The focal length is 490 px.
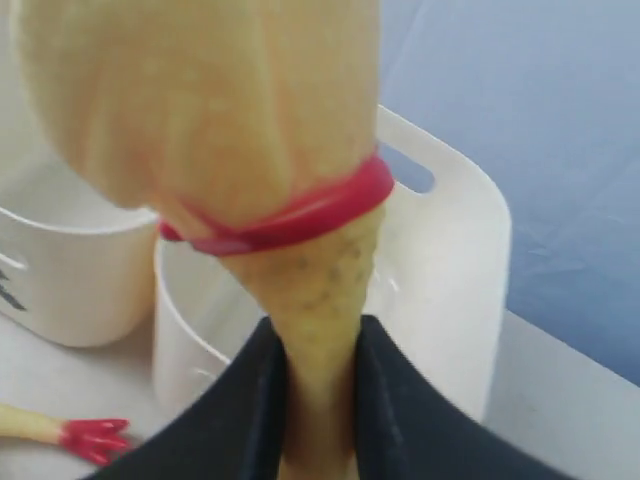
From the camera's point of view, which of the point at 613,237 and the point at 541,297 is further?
the point at 541,297

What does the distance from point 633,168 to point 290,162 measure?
0.51 meters

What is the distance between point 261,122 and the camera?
0.232 ft

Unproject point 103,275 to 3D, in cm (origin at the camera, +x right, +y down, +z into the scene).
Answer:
(-11.1, 2.9, 25.7)

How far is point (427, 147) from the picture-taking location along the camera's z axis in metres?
0.39

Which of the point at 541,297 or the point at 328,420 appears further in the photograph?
the point at 541,297

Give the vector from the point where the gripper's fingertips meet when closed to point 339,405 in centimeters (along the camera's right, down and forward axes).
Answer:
(0.5, 0.5, -2.3)

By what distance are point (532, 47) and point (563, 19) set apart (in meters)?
0.03

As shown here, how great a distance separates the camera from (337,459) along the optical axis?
100 mm

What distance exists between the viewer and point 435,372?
1.056ft

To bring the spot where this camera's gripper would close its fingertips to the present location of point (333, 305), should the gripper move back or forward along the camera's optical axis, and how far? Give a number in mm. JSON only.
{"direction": "back", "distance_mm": 32}

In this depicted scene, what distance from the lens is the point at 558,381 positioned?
46.3 cm

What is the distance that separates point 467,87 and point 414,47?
0.07 metres

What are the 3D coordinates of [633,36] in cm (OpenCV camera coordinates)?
(26.7, -15.5, 42.1)

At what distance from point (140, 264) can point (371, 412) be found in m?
0.21

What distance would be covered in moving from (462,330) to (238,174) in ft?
0.91

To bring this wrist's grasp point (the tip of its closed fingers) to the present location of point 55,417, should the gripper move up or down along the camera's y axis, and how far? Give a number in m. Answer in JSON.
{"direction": "down", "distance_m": 0.089}

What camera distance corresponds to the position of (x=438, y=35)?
50.1cm

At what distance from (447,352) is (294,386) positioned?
0.812 ft

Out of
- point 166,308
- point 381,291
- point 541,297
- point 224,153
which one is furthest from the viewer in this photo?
point 541,297

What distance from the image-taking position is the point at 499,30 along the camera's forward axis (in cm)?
47.0

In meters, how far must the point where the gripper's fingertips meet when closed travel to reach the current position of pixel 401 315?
0.32

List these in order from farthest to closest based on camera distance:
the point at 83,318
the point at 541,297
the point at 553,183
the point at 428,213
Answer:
1. the point at 541,297
2. the point at 553,183
3. the point at 428,213
4. the point at 83,318

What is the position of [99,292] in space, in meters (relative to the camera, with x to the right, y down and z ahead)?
(-0.120, 0.040, 0.272)

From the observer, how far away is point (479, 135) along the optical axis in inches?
21.27

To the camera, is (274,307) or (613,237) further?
(613,237)

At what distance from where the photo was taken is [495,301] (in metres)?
0.30
